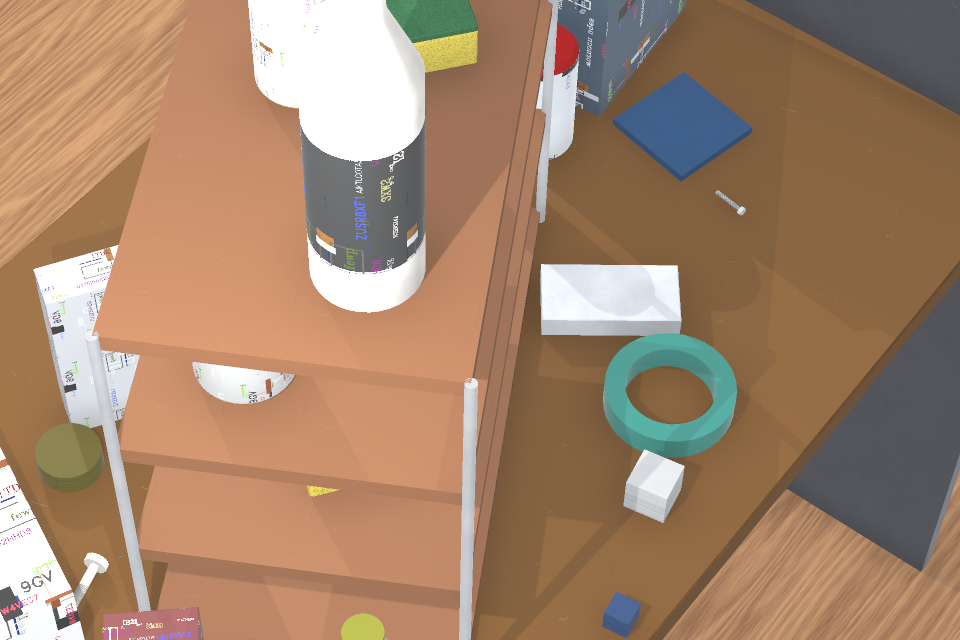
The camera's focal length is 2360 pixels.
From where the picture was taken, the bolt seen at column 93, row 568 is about 1.86 meters away.
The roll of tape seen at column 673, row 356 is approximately 0.11 meters in width.
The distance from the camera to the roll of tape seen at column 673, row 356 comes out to 1.99 meters.
